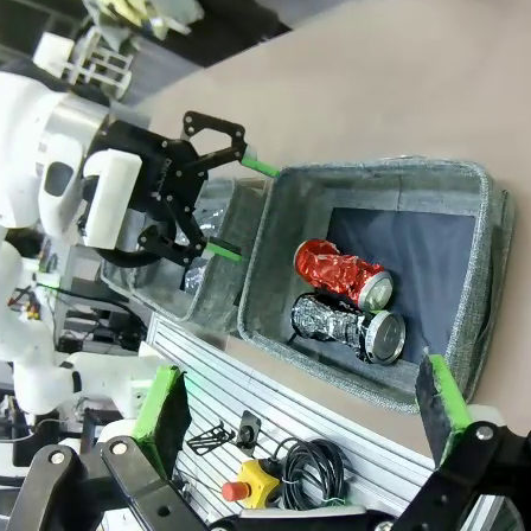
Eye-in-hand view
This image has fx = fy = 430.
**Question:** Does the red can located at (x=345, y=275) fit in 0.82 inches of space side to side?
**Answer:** no

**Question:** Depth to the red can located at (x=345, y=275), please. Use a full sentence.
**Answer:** Along the camera's viewing axis, the red can located at (x=345, y=275) is 465 millimetres out.

